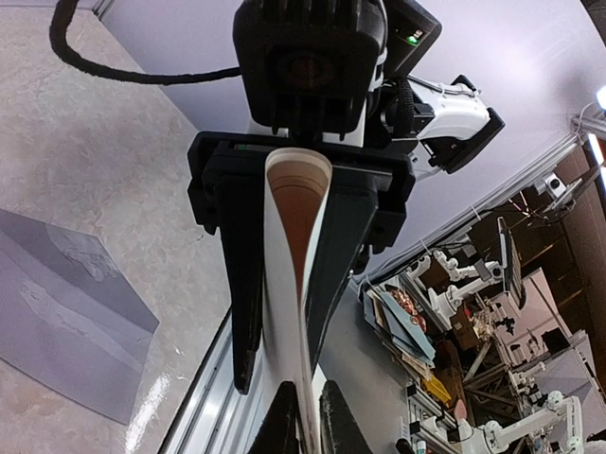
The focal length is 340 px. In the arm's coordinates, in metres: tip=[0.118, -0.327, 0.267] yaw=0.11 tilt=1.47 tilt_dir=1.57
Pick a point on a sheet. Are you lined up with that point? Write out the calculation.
Sheet: pixel (285, 285)
Where the gripper would land if lowered straight down: below the image
Error right in the image ≈ -0.024 m
Error up in the image ≈ 0.023 m
Image right, in the arm's axes = (cos(yaw), sin(yaw)) = (cos(0.11), sin(0.11)) = (0.994, 0.110)
Image up, in the arm's axes = (-sin(yaw), cos(yaw)) = (-0.110, 0.994)
Move = error right × image right + error up × image up = -0.024 × (0.994, 0.110) + 0.023 × (-0.110, 0.994) = (-0.026, 0.020) m
Goal = tip + move = (0.118, -0.327) + (-0.026, 0.020) = (0.092, -0.307) m
Distance to move = √((-0.026)² + 0.020²) = 0.033 m
Lined up (within 0.02 m)? 0.033 ≥ 0.02, so no
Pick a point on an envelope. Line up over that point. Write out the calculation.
Envelope: pixel (66, 313)
Where the gripper would land if lowered straight down: below the image
Error right in the image ≈ -0.068 m
Error up in the image ≈ 0.123 m
Image right, in the arm's axes = (cos(yaw), sin(yaw)) = (cos(0.11), sin(0.11)) = (0.994, 0.110)
Image up, in the arm's axes = (-sin(yaw), cos(yaw)) = (-0.110, 0.994)
Move = error right × image right + error up × image up = -0.068 × (0.994, 0.110) + 0.123 × (-0.110, 0.994) = (-0.081, 0.115) m
Goal = tip + move = (0.118, -0.327) + (-0.081, 0.115) = (0.037, -0.212) m
Distance to move = √((-0.081)² + 0.115²) = 0.141 m
Lined up to begin with (within 0.02 m)? 0.141 ≥ 0.02, so no
